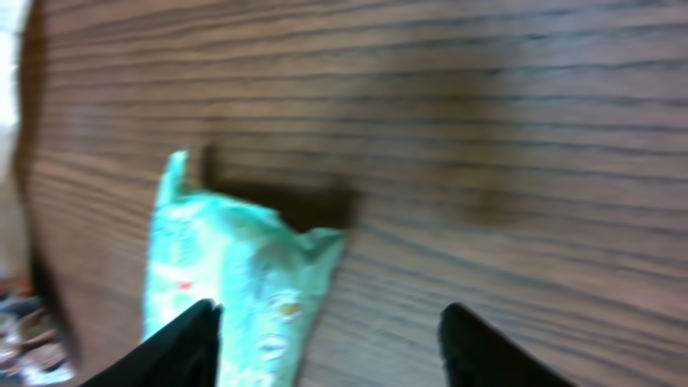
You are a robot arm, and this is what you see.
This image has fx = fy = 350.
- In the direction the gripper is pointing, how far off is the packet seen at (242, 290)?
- About 0.021 m.
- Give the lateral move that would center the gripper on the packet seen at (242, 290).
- Left 0.033 m.
